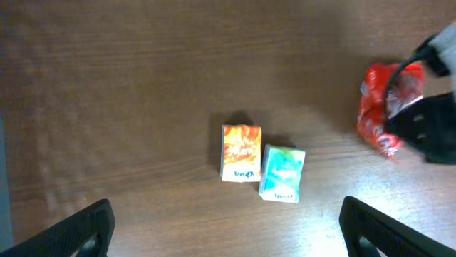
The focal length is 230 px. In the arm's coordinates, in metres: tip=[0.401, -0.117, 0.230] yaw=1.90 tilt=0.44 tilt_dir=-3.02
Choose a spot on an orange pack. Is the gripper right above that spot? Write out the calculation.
Orange pack: at (241, 136)
Where the gripper would land: (211, 148)
Gap right in the picture ≈ 0.038 m
Gap up in the picture ≈ 0.020 m
Picture right, in the arm's axes = (cos(yaw), sin(yaw)) = (cos(1.90), sin(1.90)) = (-0.323, 0.946)
Picture up, in the arm's axes = (-sin(yaw), cos(yaw)) = (-0.946, -0.323)
Move = gap right × picture right + gap up × picture up = 0.038 × (-0.323, 0.946) + 0.020 × (-0.946, -0.323) = (-0.031, 0.029) m
Goal = tip + move = (0.401, -0.117) + (-0.031, 0.029) = (0.370, -0.088) m
Length of the move = √((-0.031)² + 0.029²) = 0.042 m
Lined up (within 0.02 m)? 0.042 ≥ 0.02, so no
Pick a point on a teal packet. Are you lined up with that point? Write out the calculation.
Teal packet: at (283, 158)
Where the gripper would land: (211, 148)
Gap right in the picture ≈ 0.096 m
Gap up in the picture ≈ -0.010 m
Picture right, in the arm's axes = (cos(yaw), sin(yaw)) = (cos(1.90), sin(1.90)) = (-0.323, 0.946)
Picture up, in the arm's axes = (-sin(yaw), cos(yaw)) = (-0.946, -0.323)
Move = gap right × picture right + gap up × picture up = 0.096 × (-0.323, 0.946) + (-0.010) × (-0.946, -0.323) = (-0.022, 0.094) m
Goal = tip + move = (0.401, -0.117) + (-0.022, 0.094) = (0.379, -0.023) m
Length of the move = √((-0.022)² + 0.094²) = 0.097 m
Lined up (within 0.02 m)? 0.097 ≥ 0.02, so no
